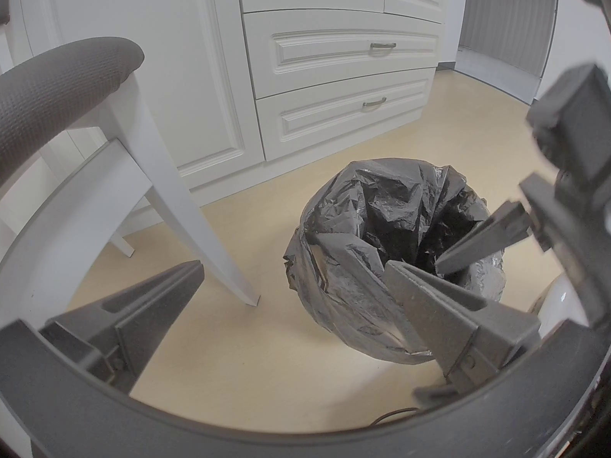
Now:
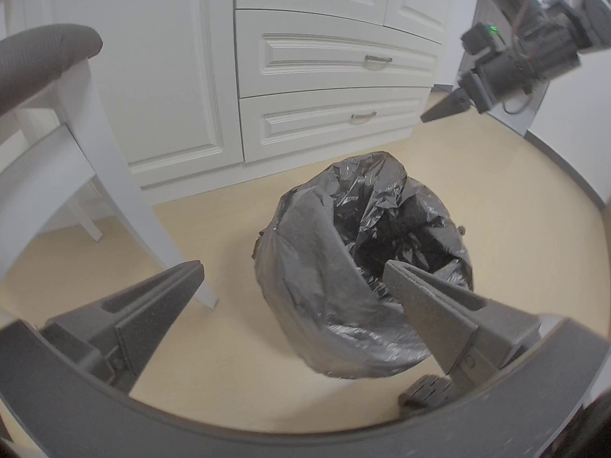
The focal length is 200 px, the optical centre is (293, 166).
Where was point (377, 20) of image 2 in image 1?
[377, 8]
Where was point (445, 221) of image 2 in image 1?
[471, 198]
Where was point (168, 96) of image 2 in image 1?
[187, 106]
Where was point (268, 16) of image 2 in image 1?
[274, 17]
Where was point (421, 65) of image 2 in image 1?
[424, 46]
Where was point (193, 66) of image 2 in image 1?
[208, 73]
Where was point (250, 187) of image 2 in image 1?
[273, 185]
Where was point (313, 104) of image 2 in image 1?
[326, 97]
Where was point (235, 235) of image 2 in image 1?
[266, 233]
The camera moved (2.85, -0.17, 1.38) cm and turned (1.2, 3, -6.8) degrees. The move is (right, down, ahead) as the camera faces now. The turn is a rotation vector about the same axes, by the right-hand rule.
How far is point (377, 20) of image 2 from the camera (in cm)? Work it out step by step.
Same point in image 1: (377, 8)
Lens distortion: too large to triangulate
Depth by eye ≈ 43.5 cm
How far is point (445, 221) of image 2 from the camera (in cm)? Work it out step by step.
Same point in image 1: (471, 198)
Lens distortion: too large to triangulate
Depth by eye ≈ 21.5 cm
